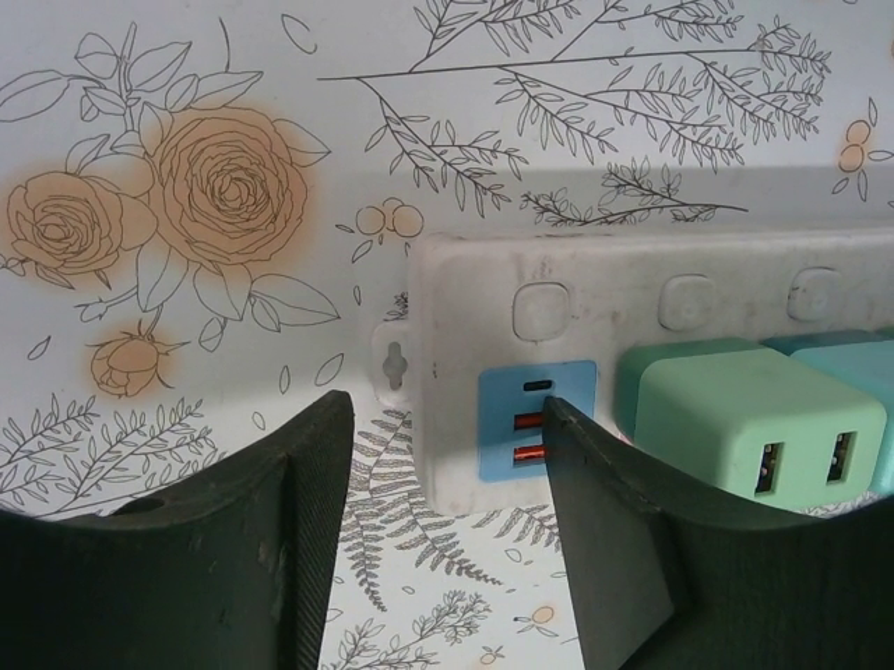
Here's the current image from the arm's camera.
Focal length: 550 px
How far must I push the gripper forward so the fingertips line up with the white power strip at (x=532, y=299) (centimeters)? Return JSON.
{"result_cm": 1.6}
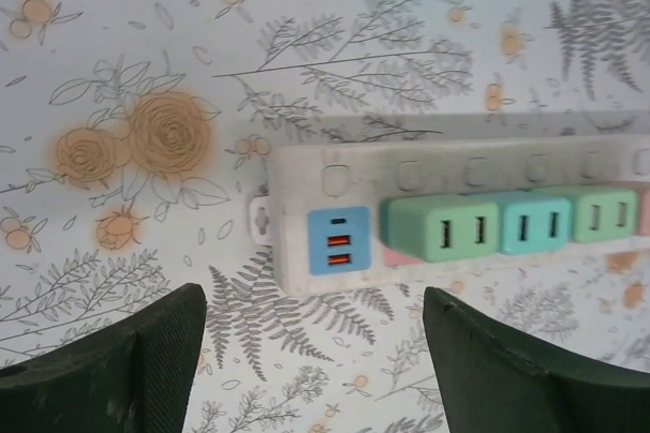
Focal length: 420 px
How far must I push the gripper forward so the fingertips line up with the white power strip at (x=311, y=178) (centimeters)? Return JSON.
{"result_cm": 7.8}
